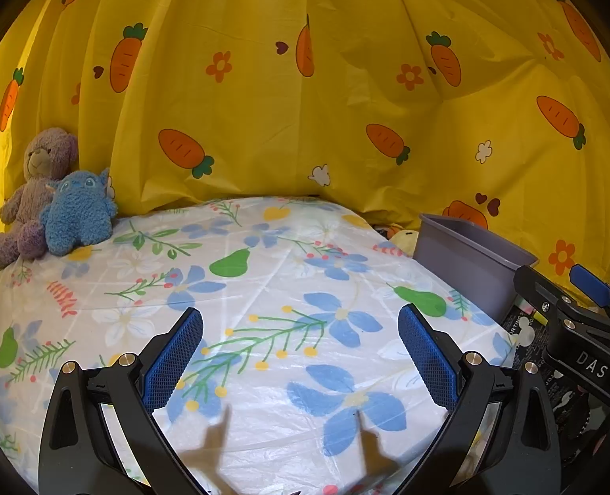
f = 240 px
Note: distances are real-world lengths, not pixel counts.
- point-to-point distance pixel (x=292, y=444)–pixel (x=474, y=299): 32.7 centimeters
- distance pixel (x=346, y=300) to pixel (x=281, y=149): 36.3 centimeters
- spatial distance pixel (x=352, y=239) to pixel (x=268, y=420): 36.9 centimeters
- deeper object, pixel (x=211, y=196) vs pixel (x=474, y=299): pixel (x=211, y=196)
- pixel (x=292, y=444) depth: 13.8 centimeters
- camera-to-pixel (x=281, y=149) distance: 50.3 centimeters
